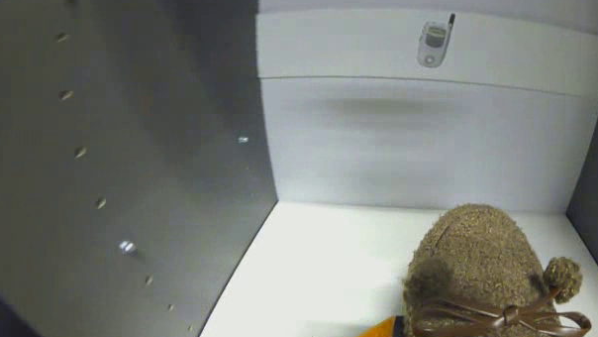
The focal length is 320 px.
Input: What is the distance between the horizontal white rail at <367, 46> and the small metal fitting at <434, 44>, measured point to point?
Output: ~5.6 cm
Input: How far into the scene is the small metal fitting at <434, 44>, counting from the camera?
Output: ~23.6 cm
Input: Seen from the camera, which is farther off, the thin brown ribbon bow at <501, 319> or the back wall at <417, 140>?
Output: the back wall
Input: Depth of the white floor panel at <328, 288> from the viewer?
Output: ~24.2 cm
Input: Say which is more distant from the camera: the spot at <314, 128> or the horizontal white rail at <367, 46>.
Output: the spot at <314, 128>
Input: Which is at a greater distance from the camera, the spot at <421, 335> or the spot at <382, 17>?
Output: the spot at <382, 17>
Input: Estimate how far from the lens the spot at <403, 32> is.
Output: ~24.1 cm
